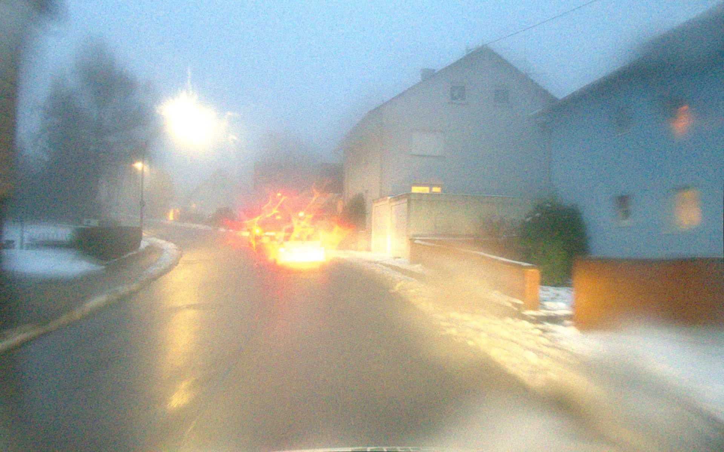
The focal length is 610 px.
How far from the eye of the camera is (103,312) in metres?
10.4

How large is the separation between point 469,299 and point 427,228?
39.4 feet

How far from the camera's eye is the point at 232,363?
6799 millimetres

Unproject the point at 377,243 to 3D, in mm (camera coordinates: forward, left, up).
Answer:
(28247, -452, -924)

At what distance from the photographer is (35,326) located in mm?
8385

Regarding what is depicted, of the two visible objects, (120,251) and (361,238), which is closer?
(120,251)

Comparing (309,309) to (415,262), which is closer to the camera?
(309,309)

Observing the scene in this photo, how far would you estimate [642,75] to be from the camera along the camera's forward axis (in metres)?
18.4

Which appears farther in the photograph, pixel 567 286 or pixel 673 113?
pixel 673 113

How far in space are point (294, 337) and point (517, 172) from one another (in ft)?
87.6

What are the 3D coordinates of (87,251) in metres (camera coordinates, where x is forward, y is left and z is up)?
(18.92, 8.72, -0.86)

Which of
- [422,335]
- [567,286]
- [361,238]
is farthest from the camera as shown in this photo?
[361,238]

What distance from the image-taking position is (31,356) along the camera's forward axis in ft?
22.5

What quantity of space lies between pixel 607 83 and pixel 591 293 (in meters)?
13.6

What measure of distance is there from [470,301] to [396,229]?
47.1 ft

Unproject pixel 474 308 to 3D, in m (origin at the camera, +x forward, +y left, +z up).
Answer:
(10.20, -1.78, -1.37)

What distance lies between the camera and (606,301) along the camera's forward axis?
843 centimetres

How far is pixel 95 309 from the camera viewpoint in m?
10.4

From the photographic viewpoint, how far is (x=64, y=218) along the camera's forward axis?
4480cm

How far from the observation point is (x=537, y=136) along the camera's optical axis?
109 ft

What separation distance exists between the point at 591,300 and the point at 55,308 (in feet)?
26.9

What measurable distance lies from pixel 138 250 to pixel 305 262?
1207cm

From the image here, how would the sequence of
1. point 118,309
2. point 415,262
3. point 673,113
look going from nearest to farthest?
point 118,309
point 673,113
point 415,262
